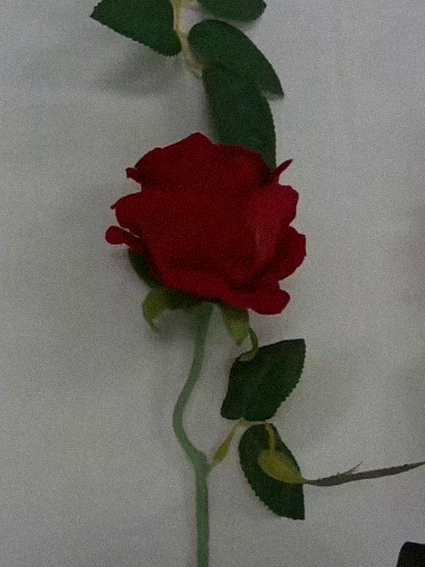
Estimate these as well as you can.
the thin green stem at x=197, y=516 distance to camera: 8.8in.
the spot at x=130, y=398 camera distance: 8.8in.
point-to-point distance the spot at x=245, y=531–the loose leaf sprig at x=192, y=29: 10.2in.
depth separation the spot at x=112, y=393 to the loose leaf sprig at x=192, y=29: 1.7in.
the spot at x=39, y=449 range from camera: 8.0in.
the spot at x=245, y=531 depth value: 9.2in.
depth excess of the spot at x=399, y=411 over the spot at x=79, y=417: 2.6in.
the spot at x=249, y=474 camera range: 9.1in.
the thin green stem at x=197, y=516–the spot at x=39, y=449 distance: 3.2in.
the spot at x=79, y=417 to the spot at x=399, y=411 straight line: 7.1in.
